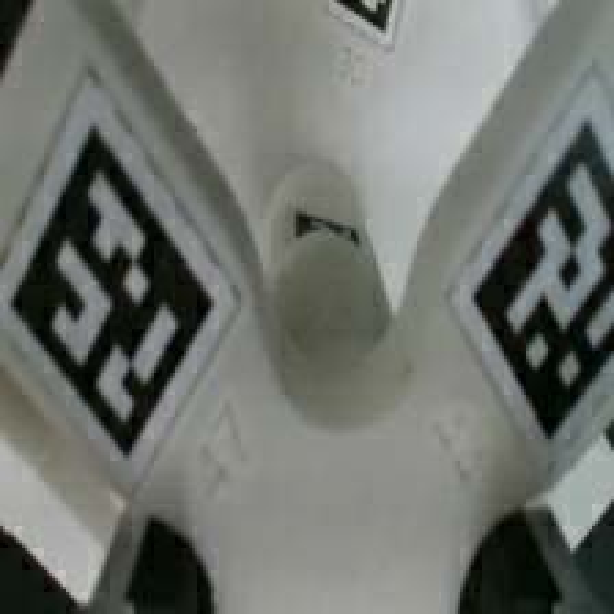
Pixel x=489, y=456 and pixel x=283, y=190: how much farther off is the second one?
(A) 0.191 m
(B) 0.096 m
B
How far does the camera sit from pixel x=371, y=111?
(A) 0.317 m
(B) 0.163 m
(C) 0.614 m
B
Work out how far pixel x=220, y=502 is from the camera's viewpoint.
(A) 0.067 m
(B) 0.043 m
A
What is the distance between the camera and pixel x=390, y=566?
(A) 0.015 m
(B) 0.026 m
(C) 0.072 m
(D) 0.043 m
C
